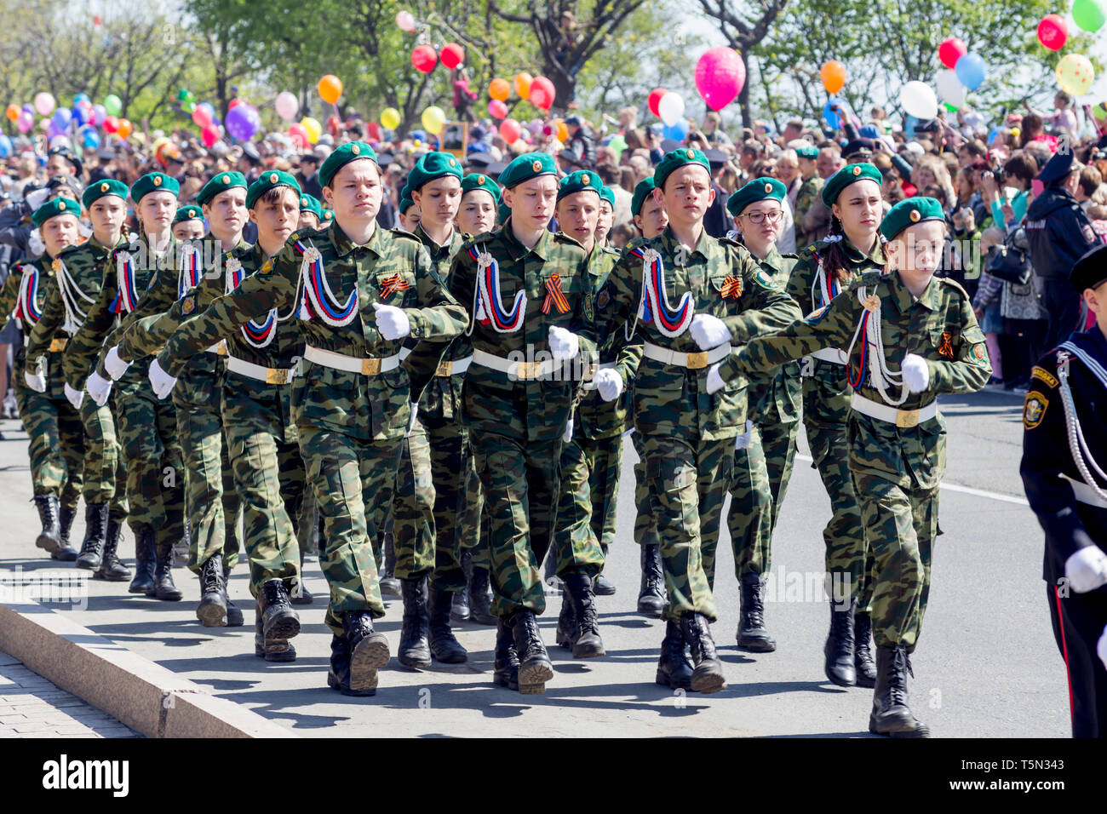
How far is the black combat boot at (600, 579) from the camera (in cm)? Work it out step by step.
Opposite edges: (604, 544), (604, 596)
Real size ≈ 27.8 cm
Apparent size = 596 - 544 = 52 px
Focal length ≈ 1670 px
Distance from the camera = focal length · real size / apparent size = 1670 · 27.8 / 52 = 892.8 cm
